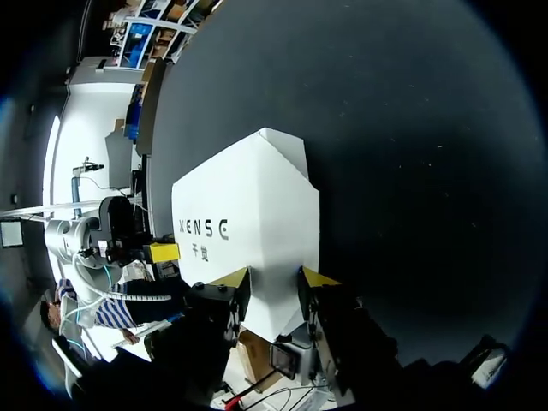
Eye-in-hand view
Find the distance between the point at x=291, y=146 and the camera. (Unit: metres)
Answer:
About 0.117 m.
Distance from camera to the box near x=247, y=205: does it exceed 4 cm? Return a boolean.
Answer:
True
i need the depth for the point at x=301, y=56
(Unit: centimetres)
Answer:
The depth is 11.8 cm.
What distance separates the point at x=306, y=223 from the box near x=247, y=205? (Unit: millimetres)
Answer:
~38 mm
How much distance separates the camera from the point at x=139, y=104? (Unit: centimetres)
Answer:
Estimated at 141.6 cm.
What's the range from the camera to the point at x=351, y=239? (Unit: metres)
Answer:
0.106 m or so.
